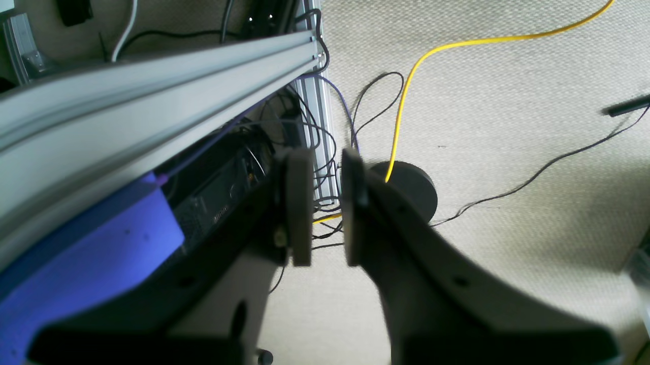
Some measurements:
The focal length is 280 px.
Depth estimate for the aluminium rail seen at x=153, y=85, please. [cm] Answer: 17.1
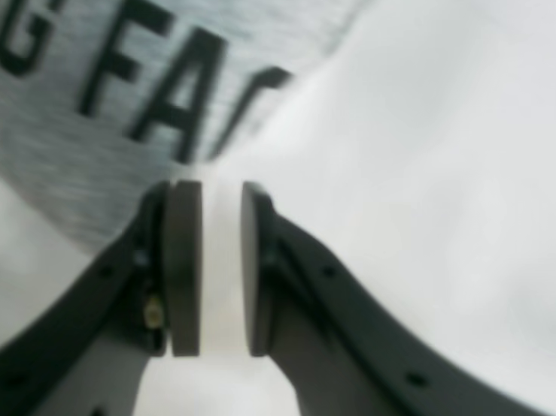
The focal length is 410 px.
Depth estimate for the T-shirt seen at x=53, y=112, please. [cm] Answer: 17.4
